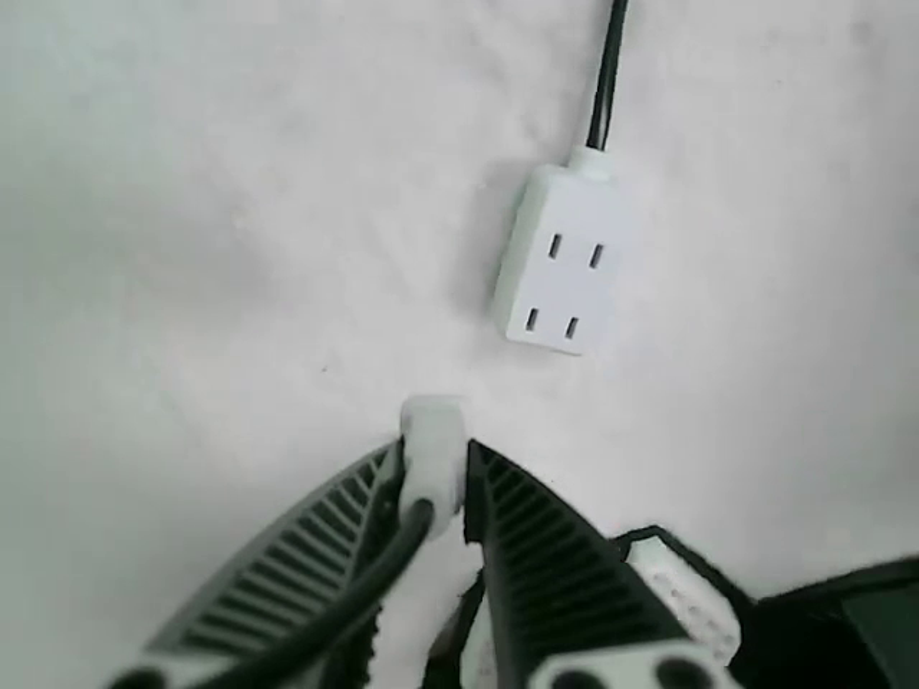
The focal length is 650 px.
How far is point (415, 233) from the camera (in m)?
0.196
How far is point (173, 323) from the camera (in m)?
0.209
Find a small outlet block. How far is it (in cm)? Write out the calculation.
Position in the image: (562, 274)
Edge pixels: (540, 345), (589, 150)
Size in the image = √((589 − 540)² + (345 − 150)²) = 201 px
Actual size ≈ 5.6 cm
Depth = focal length × actual size ÷ size in the image = 650 × 5.6 ÷ 201 = 18.1 cm
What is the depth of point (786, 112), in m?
0.182
